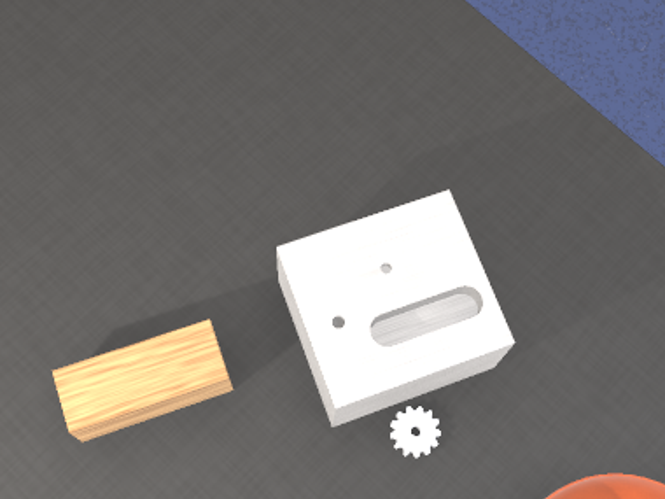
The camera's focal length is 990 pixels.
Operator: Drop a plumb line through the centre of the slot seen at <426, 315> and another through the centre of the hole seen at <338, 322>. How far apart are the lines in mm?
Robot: Approximately 58 mm.
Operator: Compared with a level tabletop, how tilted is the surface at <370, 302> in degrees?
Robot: Approximately 0 degrees.
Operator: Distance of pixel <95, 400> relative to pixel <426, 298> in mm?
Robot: Approximately 225 mm.
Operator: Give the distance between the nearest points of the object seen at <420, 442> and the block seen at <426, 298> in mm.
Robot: Approximately 6 mm.
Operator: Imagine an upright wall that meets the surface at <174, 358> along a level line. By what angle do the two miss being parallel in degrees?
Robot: Approximately 90 degrees.
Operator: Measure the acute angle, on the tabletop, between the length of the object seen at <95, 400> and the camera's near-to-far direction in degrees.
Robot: Approximately 66 degrees.
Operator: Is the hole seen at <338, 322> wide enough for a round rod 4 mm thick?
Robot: Yes.
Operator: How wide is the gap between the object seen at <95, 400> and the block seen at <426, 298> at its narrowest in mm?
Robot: Approximately 55 mm.
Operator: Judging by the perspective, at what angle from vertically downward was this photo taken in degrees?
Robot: Approximately 19 degrees.
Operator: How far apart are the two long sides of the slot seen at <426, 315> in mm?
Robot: Approximately 22 mm.
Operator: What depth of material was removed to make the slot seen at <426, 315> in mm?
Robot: Approximately 19 mm.
